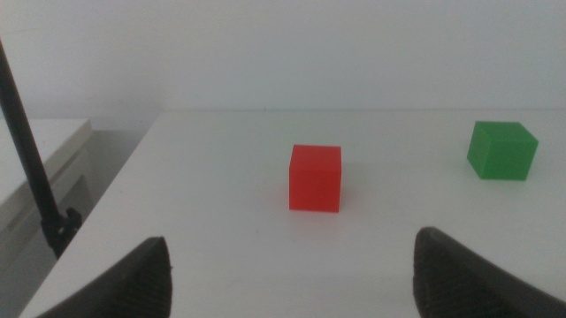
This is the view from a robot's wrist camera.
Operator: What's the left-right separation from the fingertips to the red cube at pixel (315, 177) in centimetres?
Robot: I'd say 2.9 cm to the right.
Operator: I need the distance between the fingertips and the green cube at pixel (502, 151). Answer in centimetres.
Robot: Looks like 41.5 cm.
